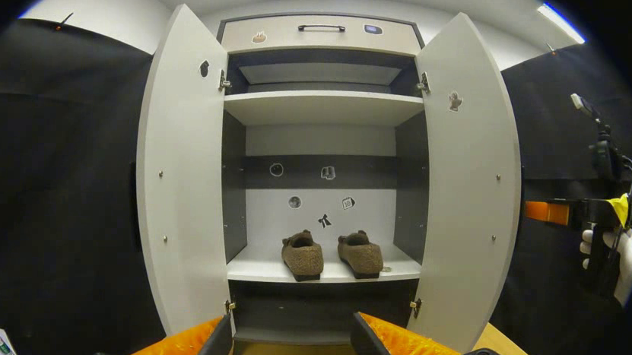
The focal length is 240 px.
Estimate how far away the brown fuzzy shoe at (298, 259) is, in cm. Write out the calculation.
Physical size ≈ 8.3 cm
Edge pixels: (286, 265), (321, 250)
Apparent size = √((321 − 286)² + (265 − 250)²) = 38 px
Depth = focal length × physical size ÷ apparent size = 240 × 8.3 ÷ 38 = 52.4 cm
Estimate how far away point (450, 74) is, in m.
0.309
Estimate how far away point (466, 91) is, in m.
0.278
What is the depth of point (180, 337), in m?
0.106
